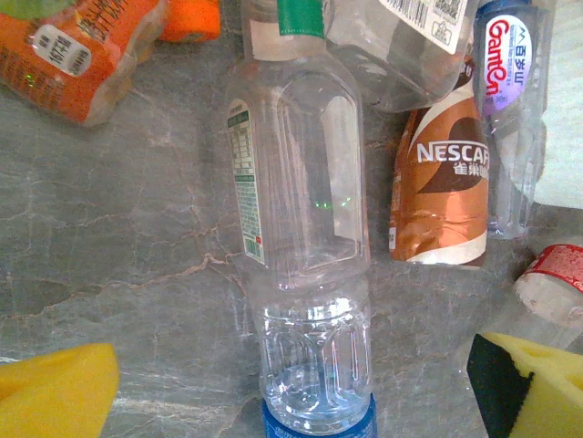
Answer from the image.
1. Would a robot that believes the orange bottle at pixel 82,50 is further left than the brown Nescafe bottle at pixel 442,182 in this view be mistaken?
No
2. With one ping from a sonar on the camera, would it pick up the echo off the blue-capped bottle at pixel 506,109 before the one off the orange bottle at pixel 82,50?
No
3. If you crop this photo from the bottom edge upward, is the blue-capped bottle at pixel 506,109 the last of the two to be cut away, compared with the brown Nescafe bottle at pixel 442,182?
Yes
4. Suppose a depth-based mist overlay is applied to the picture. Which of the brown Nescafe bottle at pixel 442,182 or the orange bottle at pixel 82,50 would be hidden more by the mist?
The brown Nescafe bottle
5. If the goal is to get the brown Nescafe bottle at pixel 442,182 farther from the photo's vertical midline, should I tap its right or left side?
Left
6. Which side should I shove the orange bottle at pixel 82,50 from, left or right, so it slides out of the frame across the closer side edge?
Right
